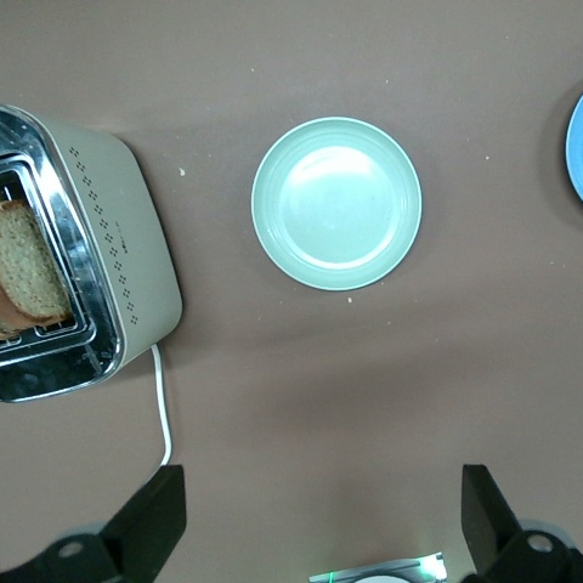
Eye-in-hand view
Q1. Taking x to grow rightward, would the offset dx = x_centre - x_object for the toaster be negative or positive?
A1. positive

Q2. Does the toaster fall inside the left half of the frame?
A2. yes

